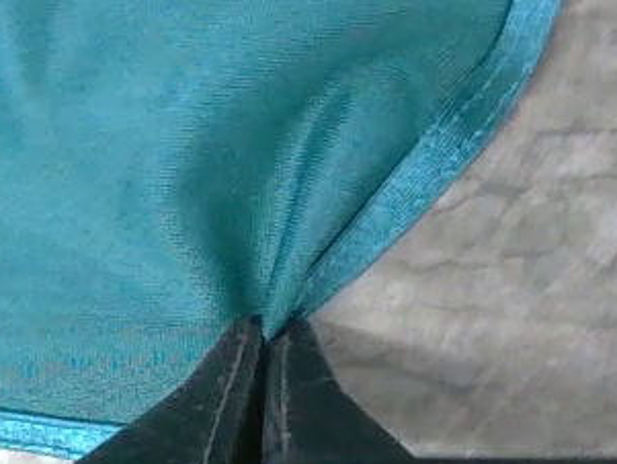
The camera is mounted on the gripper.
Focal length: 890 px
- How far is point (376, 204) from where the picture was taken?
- That's 14 centimeters.
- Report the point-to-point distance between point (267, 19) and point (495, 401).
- Around 8 centimeters, point to point.
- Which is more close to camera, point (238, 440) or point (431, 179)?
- I'd say point (238, 440).
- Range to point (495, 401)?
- 15 centimeters from the camera.
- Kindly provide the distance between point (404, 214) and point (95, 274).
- approx 5 centimeters
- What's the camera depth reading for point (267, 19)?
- Estimated at 13 centimeters.
